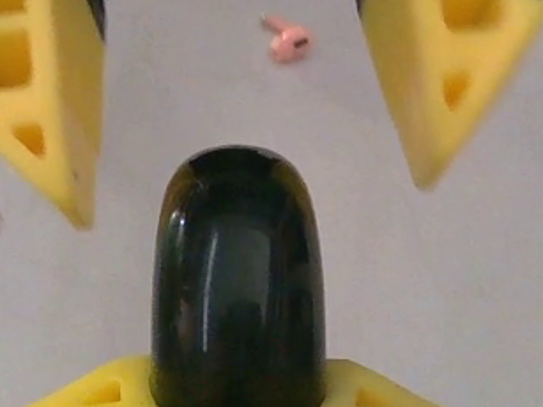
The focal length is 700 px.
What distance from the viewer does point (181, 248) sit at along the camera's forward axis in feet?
0.264

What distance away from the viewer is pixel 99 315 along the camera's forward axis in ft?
0.974

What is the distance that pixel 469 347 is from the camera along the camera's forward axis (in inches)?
12.42

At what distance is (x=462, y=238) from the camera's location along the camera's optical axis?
0.336 m

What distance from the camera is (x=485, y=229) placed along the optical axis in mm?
340

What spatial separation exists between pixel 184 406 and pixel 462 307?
0.267 m

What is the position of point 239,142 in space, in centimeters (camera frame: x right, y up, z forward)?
(-1.6, 3.0, 33.9)

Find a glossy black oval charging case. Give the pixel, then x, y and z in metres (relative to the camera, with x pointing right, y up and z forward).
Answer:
(239, 278), at (-0.004, -0.008, 0.077)

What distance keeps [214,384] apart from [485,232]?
0.942 feet

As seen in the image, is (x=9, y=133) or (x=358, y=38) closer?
(x=9, y=133)

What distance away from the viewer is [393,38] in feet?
0.429

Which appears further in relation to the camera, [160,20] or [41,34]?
[160,20]

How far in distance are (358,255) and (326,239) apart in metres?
0.016

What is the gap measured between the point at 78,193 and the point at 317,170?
0.229m

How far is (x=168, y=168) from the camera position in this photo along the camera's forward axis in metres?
0.329

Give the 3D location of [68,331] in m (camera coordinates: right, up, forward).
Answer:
(-0.086, -0.054, 0.292)

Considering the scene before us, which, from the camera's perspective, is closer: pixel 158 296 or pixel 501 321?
pixel 158 296

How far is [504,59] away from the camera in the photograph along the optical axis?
11.6 centimetres
